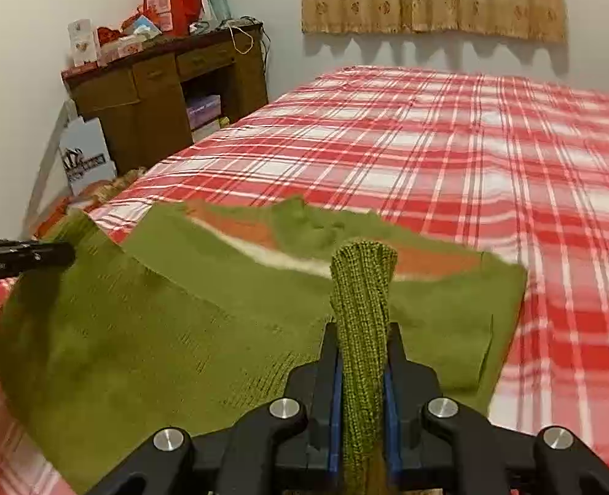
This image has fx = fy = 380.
<question>How far is the cluttered wooden desk located at (163, 102) away from point (171, 191)? Roughly is fine. Write numbers in words.</question>
<answer>one hundred thirty-four centimetres</answer>
<question>Give the depth of the cluttered wooden desk located at (163, 102) relative to the camera. Roughly is fine. Write numbers in words.</question>
<answer>one hundred sixty-three centimetres</answer>
<question>Estimate how far from the lens point (314, 191) is. Roughly is fine. Write numbers in words.</question>
<answer>fifty centimetres</answer>
<question>Is point (467, 109) farther from the camera than point (508, 65)? Yes or no?</question>
<answer>no</answer>
